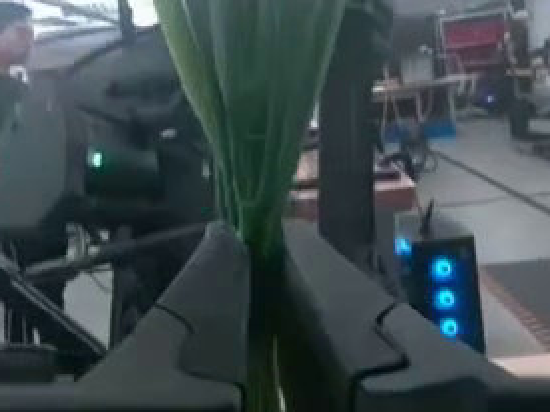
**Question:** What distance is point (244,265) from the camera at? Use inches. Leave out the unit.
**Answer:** 3.4

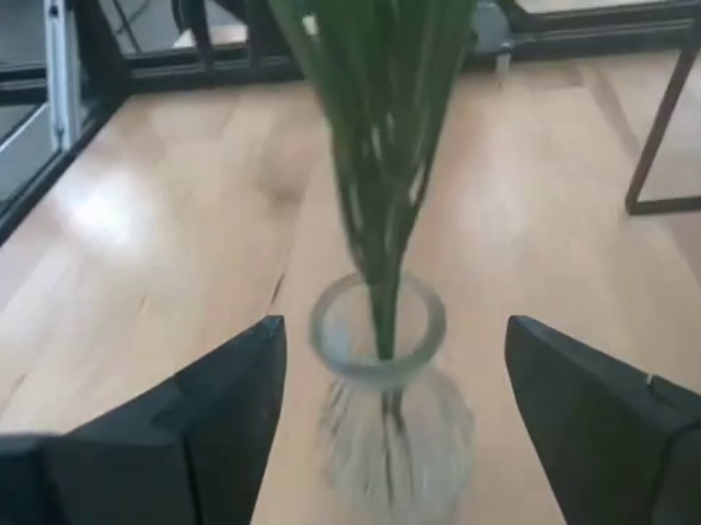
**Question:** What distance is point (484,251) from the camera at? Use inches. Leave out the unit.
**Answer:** 11.3

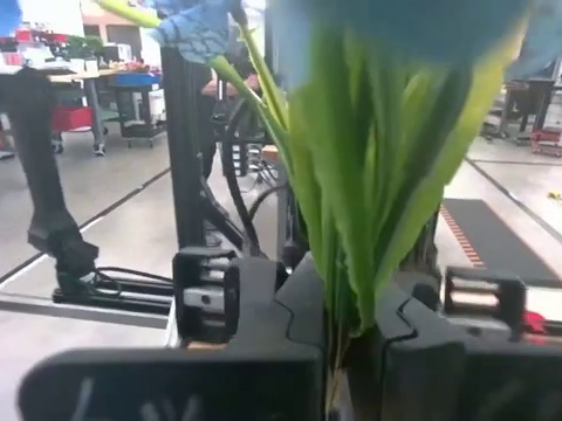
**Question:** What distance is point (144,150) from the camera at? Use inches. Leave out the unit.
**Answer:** 189.6

